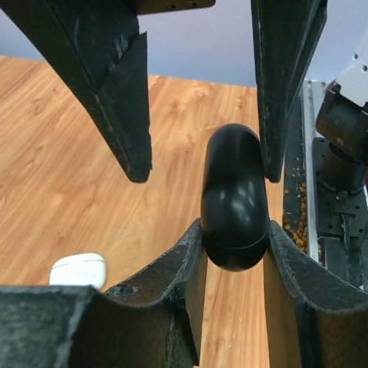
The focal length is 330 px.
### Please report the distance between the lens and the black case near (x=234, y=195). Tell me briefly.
11.0 centimeters or so.

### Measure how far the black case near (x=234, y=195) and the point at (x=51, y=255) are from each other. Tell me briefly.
Straight line: 34.4 centimeters.

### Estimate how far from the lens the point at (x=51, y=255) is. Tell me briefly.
I'd estimate 40.2 centimeters.

